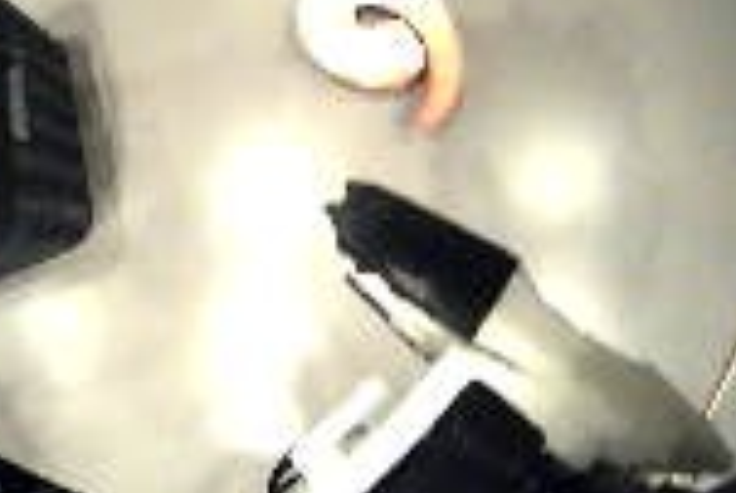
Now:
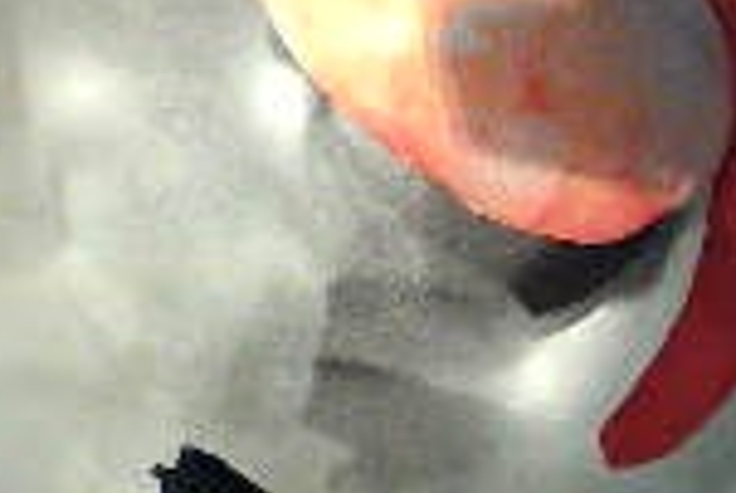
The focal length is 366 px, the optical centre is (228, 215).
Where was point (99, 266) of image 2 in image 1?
[256, 151]
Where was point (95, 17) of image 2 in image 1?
[244, 67]
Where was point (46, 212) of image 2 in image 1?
[226, 140]
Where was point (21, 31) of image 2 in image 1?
[204, 75]
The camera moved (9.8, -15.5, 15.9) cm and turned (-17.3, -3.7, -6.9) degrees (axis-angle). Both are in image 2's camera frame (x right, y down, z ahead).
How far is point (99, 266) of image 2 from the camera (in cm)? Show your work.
In image 1: (256, 151)
Lens distortion: small
Corrected for the turn = (256, 151) rotated by (17.3, 3.7, 6.9) degrees = (300, 32)
Shift in y = 32 − 266 = -234 px
Pixels from centre = 32 − 215 = -183 px
Depth = (focal length × move down − pixels from centre × move ahead) / shift = (366 × (-15.5) − (-183) × 15.9) / (-234) = (-5673 − (-2909.7)) / (-234) = -2763.3 / (-234) = 11.8 cm
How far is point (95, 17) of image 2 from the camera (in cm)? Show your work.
In image 1: (244, 67)
Lens distortion: too large to triangulate
Depth ≈ 10.4 cm
